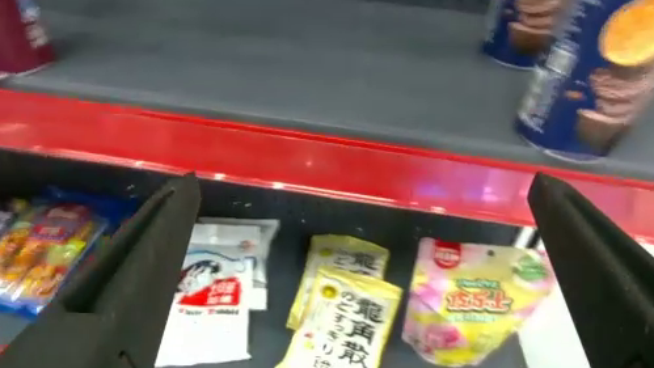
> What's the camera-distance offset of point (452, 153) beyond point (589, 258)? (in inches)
That's about 7.2 in.
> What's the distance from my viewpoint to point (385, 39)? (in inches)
It's 16.8 in away.
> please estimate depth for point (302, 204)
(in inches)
That's 29.3 in.
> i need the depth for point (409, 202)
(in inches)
11.1 in from the camera.
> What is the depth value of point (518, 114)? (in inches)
Around 11.9 in.
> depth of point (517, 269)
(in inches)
About 20.4 in.
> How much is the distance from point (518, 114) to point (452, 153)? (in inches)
It comes to 2.6 in.
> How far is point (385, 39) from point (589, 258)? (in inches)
14.4 in or so.
